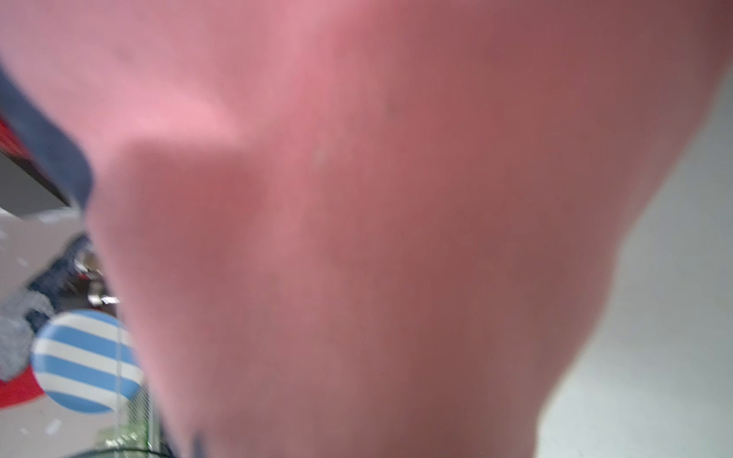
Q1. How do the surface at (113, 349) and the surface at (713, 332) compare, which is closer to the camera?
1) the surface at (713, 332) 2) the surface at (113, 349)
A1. 1

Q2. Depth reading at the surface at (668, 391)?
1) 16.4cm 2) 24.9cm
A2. 1

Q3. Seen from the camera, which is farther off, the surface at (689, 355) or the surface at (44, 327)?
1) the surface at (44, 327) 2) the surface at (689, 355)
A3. 1

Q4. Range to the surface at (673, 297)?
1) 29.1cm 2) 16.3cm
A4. 2

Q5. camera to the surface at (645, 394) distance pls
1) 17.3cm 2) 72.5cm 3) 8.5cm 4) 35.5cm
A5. 1

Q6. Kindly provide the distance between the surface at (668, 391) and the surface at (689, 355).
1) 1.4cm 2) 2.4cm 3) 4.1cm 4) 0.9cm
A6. 2

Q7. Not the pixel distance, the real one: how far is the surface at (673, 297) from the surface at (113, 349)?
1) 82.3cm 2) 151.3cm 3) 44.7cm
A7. 1

